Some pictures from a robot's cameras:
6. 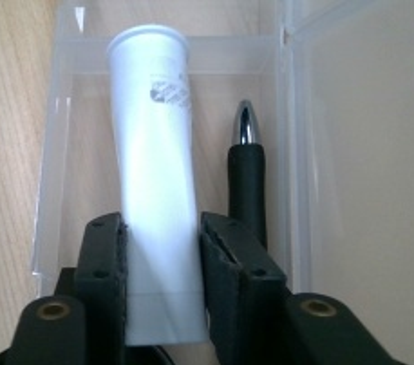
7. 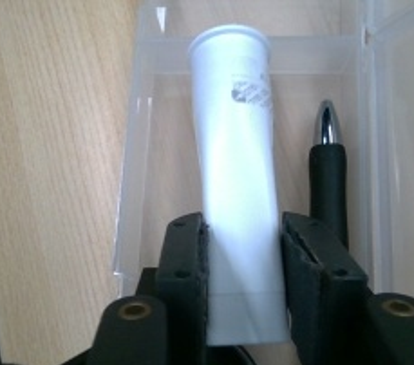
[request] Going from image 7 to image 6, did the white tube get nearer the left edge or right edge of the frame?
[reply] left edge
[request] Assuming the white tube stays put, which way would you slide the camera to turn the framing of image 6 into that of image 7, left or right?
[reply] left
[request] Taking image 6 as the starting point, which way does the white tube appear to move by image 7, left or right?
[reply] right
